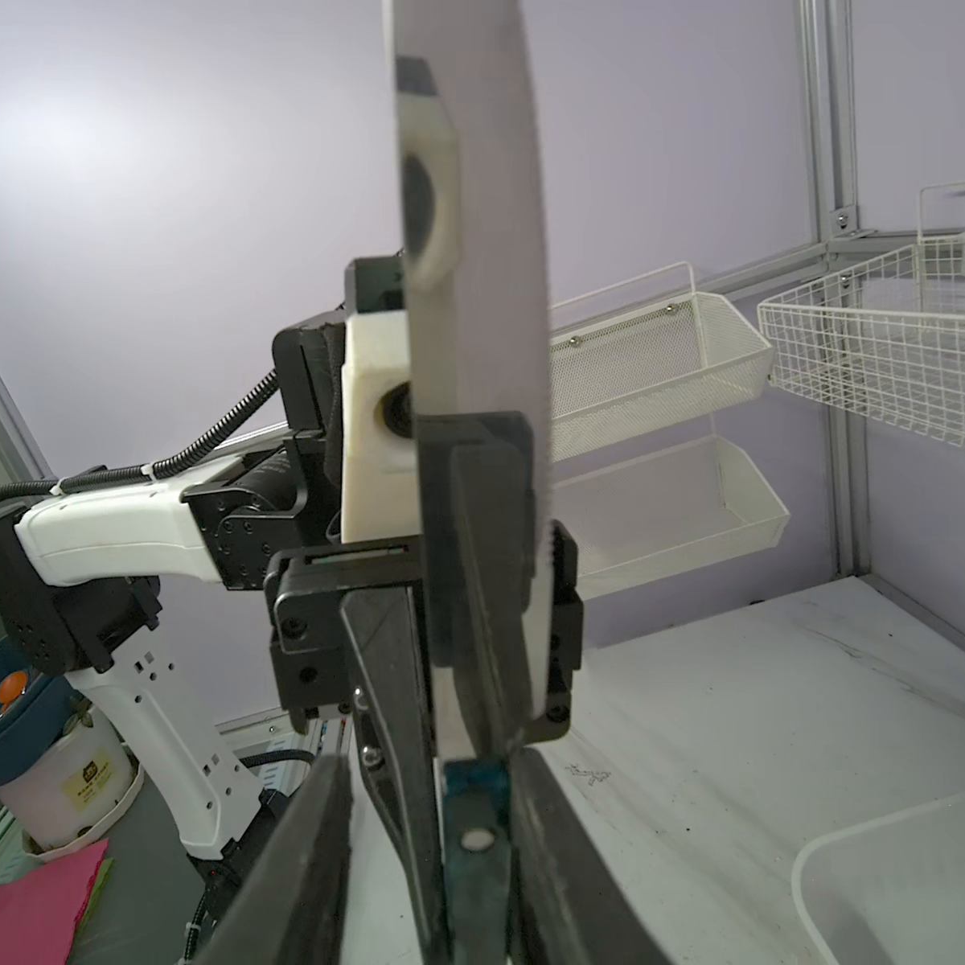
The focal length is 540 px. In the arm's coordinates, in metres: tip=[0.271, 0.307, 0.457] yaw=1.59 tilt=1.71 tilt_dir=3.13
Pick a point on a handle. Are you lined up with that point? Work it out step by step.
Handle: at (477, 802)
Spot straight below the gripper: below the picture
Offset right in the picture ≈ 0.012 m
Offset up in the picture ≈ -0.016 m (as if seen from straight overhead; perspective puts the point's pixel above the landing spot)
Picture right, in the arm's axes = (cos(yaw), sin(yaw)) = (cos(1.59), sin(1.59)) = (-0.019, 1.000)
Picture up, in the arm's axes = (-sin(yaw), cos(yaw)) = (-1.000, -0.019)
Move = offset right × picture right + offset up × picture up = 0.012 × (-0.019, 1.000) + (-0.016) × (-1.000, -0.019) = (0.016, 0.012) m
Target = tip + move = (0.271, 0.307) + (0.016, 0.012) = (0.287, 0.319) m
Length of the move = √(0.016² + 0.012²) = 0.02000 m
Lined up (within 0.02 m)? 0.02000 ≥ 0.02, so no
